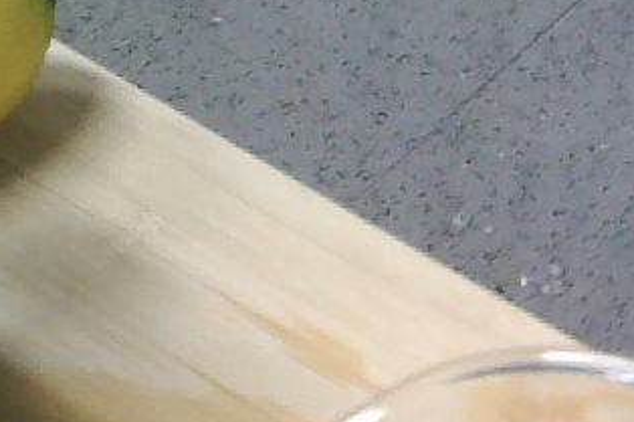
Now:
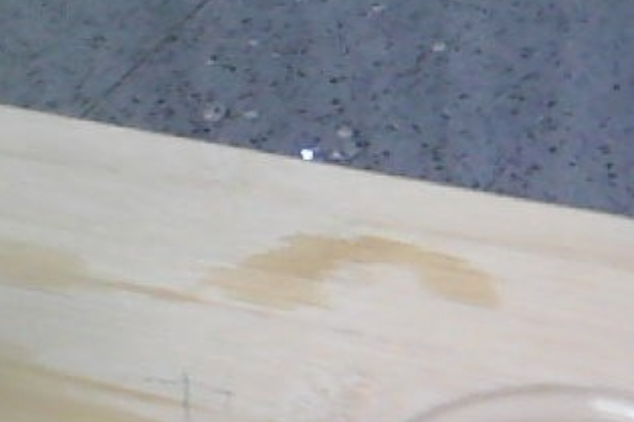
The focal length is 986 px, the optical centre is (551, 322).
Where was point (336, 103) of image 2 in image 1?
[553, 237]
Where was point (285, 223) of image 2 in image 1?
hidden
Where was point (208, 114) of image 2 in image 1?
[456, 219]
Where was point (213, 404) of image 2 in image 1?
out of view
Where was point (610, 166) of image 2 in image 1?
out of view
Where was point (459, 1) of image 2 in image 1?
out of view
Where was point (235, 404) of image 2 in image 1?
out of view
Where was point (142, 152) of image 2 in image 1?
[416, 271]
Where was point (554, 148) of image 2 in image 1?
out of view
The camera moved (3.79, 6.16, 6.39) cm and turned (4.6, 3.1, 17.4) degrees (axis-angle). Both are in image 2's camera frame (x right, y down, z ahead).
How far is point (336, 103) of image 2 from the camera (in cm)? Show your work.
In image 1: (553, 237)
Lens distortion: small
Without the rotation = (553, 237) rotated by (-4.6, -3.1, -17.4) degrees = (487, 326)
Parallax in y = 326 - 103 = 223 px
Pixels from centre = 326 - 322 = 4 px
Depth = (focal length × move down - pixels from centre × move ahead) / parallax = (986 × 6.16 - 4 × 6.39) / 223 = (6073.76 - 25.56) / 223 = 6048.2 / 223 = 27.1 cm
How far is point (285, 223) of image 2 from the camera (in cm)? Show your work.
In image 1: hidden, so can't triangulate
Estimated depth ≈ 20.9 cm
